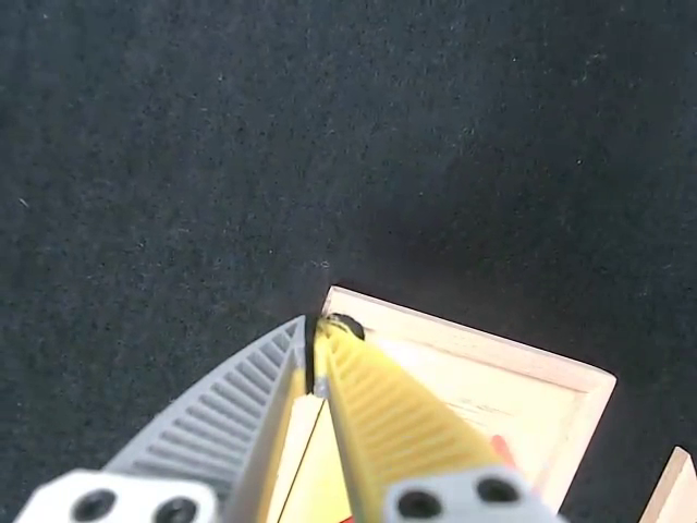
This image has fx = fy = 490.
### Report the depth value at pixel [473, 201]. Use a full sentence.
The range from the camera to pixel [473, 201] is 175 millimeters.

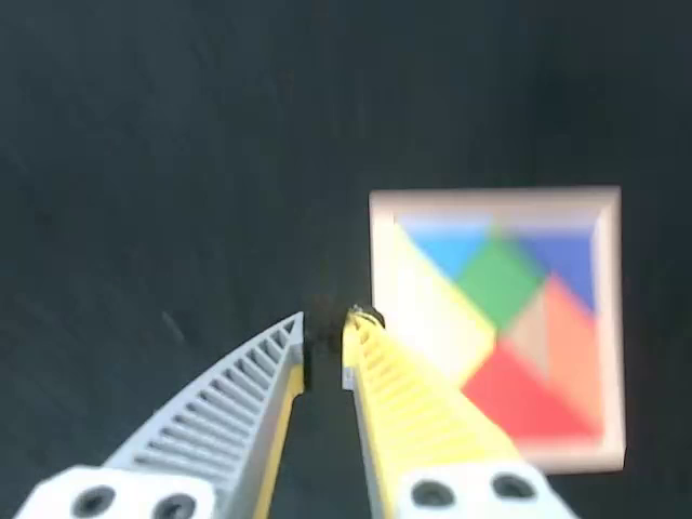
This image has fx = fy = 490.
### Report the depth value at pixel [389, 455]. Use a full sentence.
The range from the camera to pixel [389, 455] is 84 millimeters.

